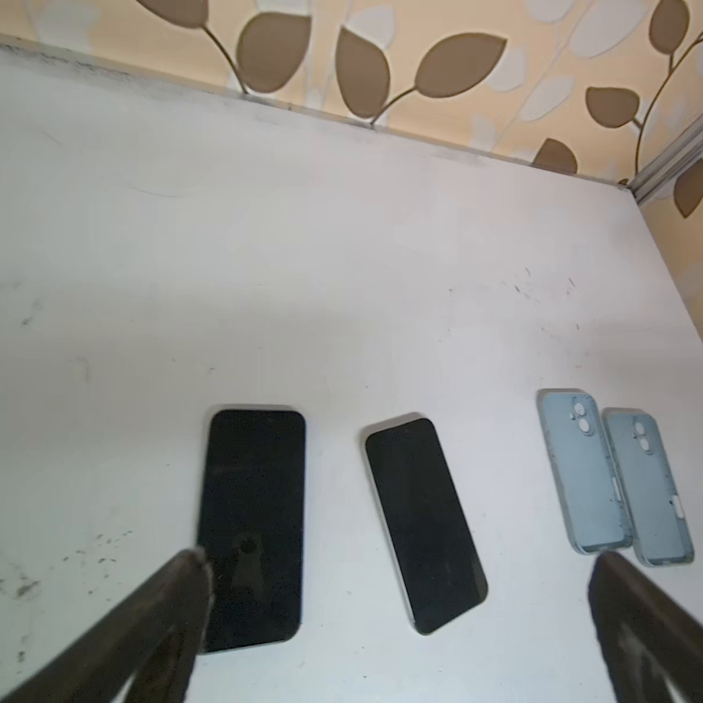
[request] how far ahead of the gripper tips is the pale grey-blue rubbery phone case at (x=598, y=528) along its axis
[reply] 20.8 centimeters.
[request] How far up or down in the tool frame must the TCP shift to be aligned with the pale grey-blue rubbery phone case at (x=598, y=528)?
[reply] Down by 23.2 centimeters.
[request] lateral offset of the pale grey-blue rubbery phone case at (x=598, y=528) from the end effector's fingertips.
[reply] Right by 19.5 centimeters.
